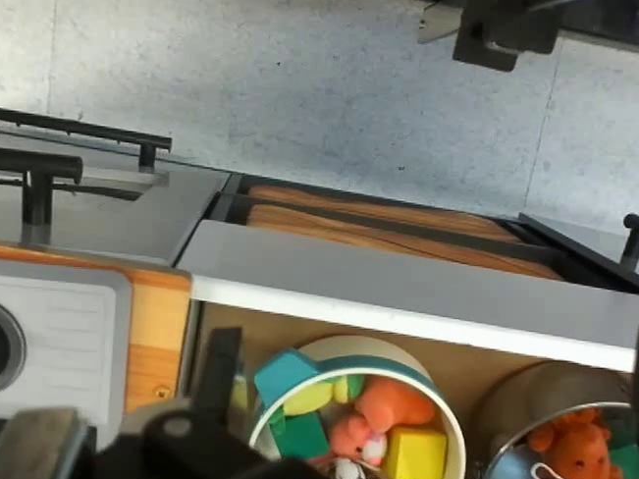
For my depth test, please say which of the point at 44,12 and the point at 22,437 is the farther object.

the point at 44,12

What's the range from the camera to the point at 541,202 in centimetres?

91.2cm

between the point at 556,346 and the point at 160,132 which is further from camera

the point at 160,132

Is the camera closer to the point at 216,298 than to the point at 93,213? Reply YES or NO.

YES

